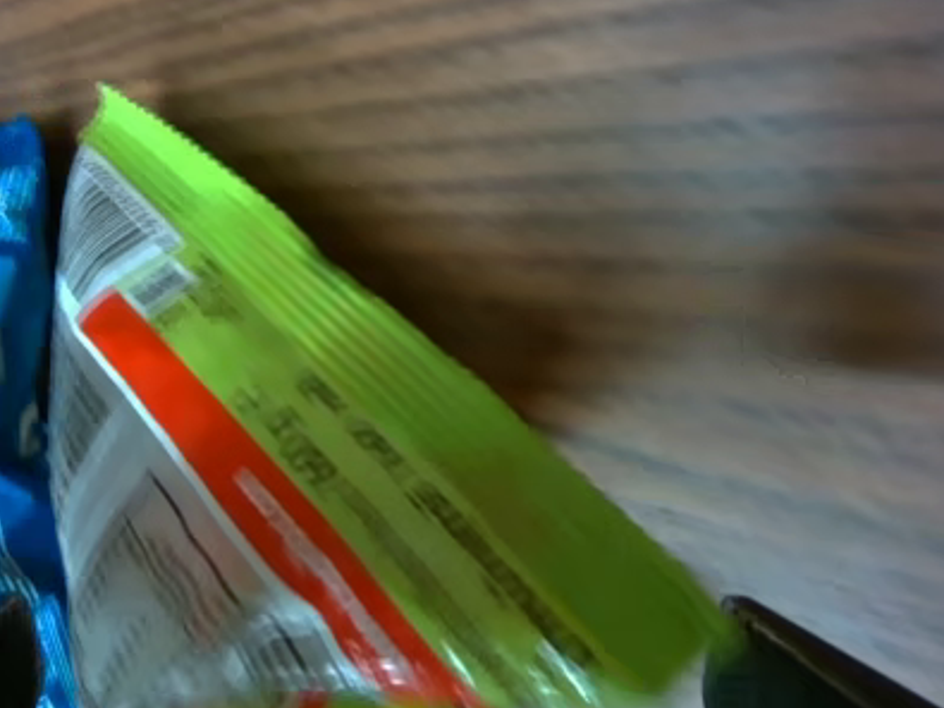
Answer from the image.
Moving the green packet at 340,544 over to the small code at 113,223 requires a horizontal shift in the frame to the left.
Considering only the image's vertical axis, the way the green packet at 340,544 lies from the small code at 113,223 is down.
